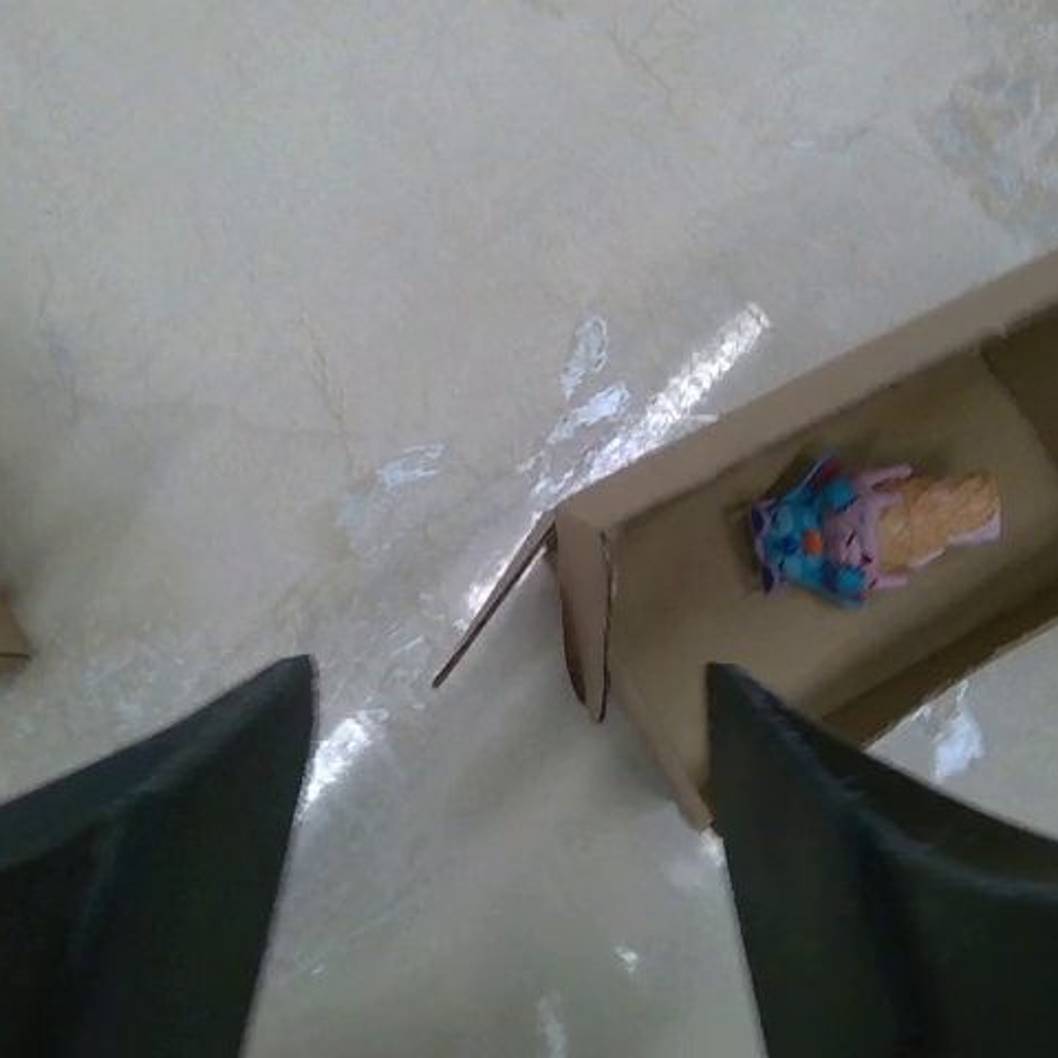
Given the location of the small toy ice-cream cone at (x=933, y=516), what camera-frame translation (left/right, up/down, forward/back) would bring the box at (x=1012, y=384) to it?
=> left by 4.6 cm, down by 4.8 cm, back by 4.0 cm
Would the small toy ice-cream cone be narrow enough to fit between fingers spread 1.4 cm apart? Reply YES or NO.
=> NO
